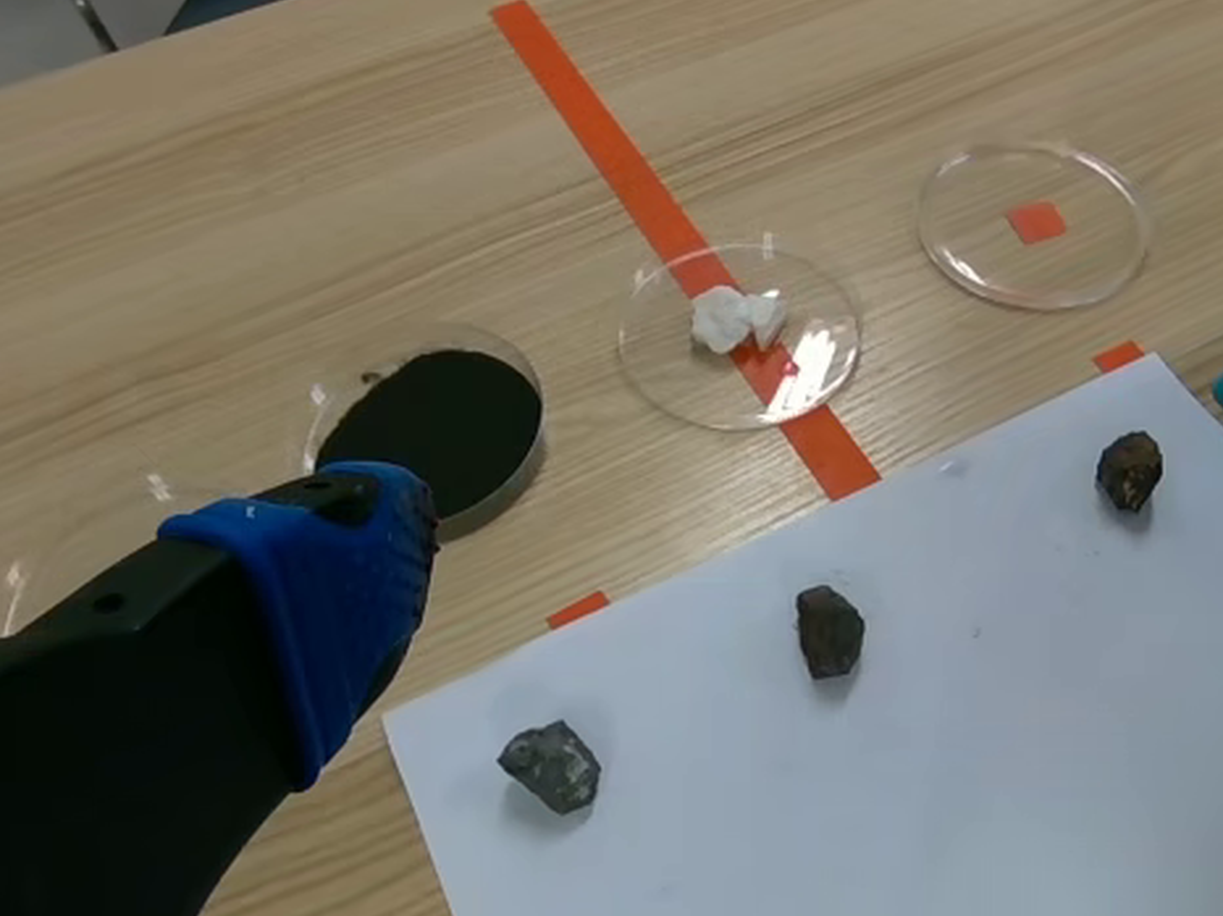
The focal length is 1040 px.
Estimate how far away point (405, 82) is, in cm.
47.4
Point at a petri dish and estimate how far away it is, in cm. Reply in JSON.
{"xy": [1030, 224], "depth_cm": 41.7}
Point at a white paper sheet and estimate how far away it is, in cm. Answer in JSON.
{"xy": [1043, 867], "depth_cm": 28.7}
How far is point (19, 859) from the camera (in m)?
0.065
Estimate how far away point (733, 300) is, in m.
0.381
